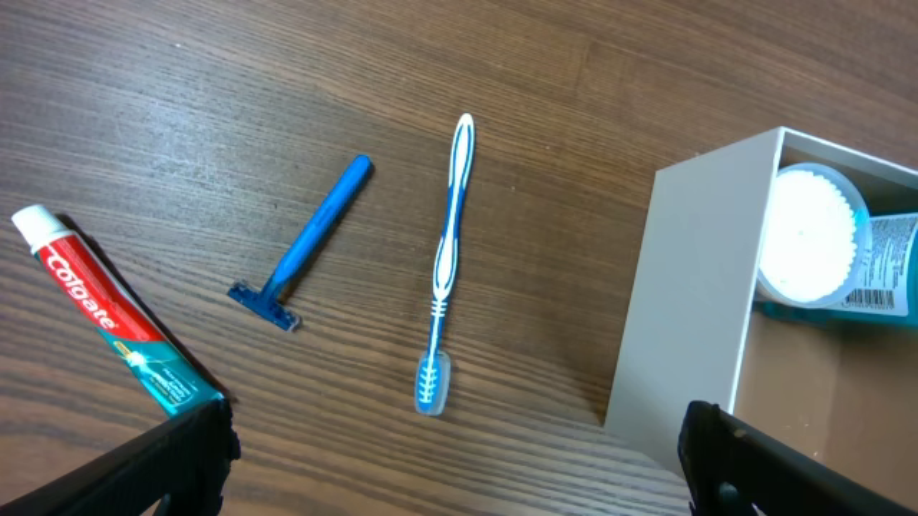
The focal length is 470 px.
Measured at the fingertips, my distance to the toothbrush at (432, 380) is 181 millimetres.
The range from the camera to the toothpaste tube at (164, 371) is 252 millimetres.
The TCP must translate sideways to align with the blue razor at (260, 301), by 112 millimetres to the left.
